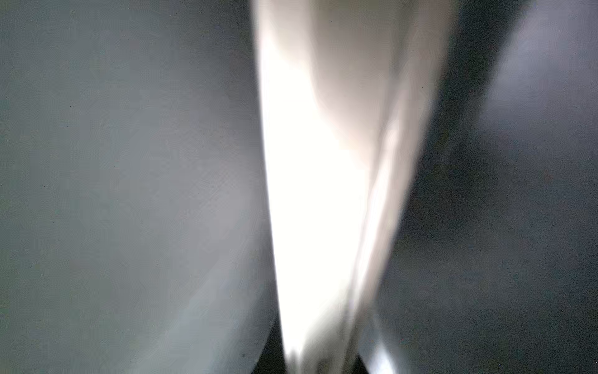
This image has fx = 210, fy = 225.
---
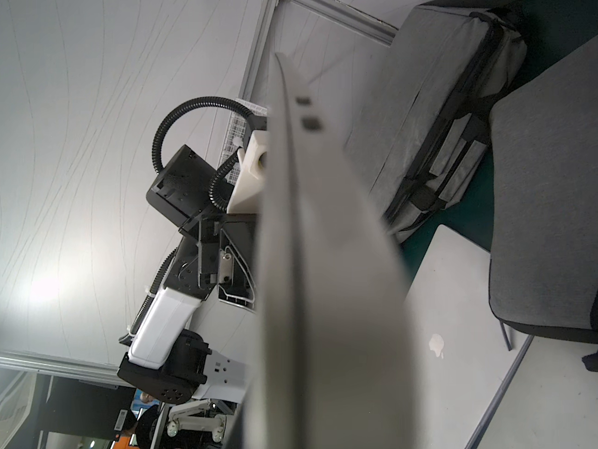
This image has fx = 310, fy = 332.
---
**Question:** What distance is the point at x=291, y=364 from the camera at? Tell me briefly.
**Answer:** The depth is 8.6 cm.

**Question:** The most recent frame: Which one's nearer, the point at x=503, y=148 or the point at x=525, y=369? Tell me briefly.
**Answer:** Pretty sure it's the point at x=525, y=369.

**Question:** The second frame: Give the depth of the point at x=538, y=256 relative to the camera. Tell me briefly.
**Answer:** Around 34.7 cm.

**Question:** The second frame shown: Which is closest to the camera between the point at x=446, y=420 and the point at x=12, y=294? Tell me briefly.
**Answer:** The closer one is the point at x=446, y=420.

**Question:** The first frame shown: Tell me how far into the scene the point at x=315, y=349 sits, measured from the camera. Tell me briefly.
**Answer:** Depth: 8.2 cm.

